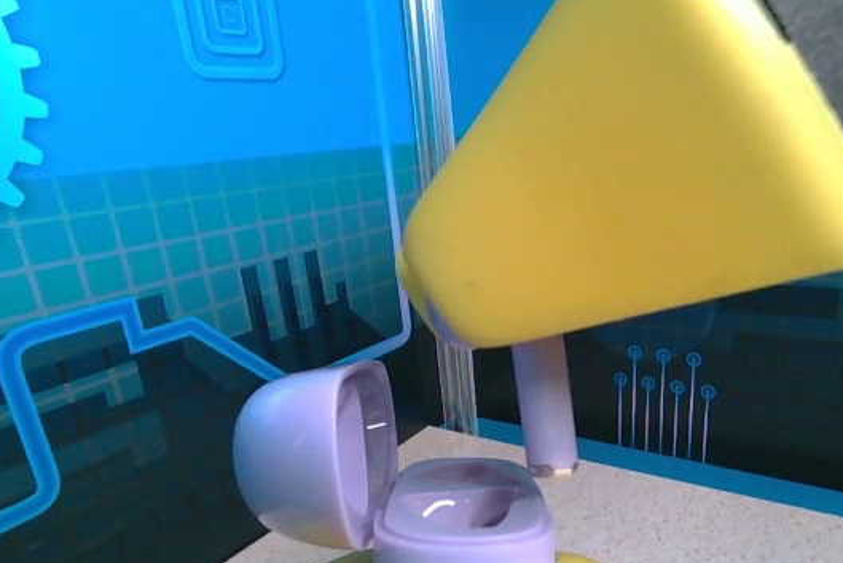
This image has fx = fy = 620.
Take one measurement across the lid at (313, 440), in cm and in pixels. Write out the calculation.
Physical size: about 2.0 cm
Edges: (306, 372), (326, 546)
Size in pixels = sqrt((326 - 306)^2 + (546 - 372)^2) = 175 px
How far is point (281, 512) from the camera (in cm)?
6.8
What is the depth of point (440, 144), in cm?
82.3
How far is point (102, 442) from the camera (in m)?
0.55
